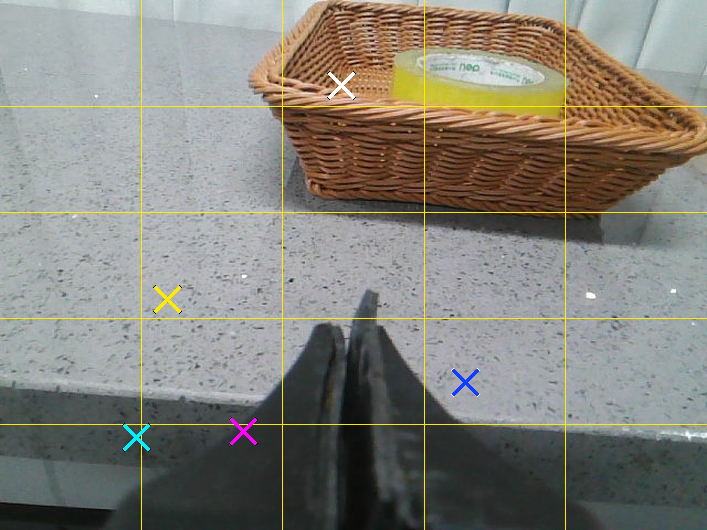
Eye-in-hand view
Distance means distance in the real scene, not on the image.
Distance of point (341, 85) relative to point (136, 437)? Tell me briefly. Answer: The estimated distance from point (341, 85) to point (136, 437) is 372 millimeters.
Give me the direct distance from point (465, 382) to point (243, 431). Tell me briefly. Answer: Point (465, 382) and point (243, 431) are 147 millimeters apart.
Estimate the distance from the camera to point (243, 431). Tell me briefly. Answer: From the lens, point (243, 431) is about 68 millimeters away.
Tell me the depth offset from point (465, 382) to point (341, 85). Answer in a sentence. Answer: Point (341, 85) is farther from the camera than point (465, 382) by 290 millimeters.
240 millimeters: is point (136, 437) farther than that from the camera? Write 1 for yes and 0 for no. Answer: 0
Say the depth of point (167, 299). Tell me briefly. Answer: The range from the camera to point (167, 299) is 227 millimeters.
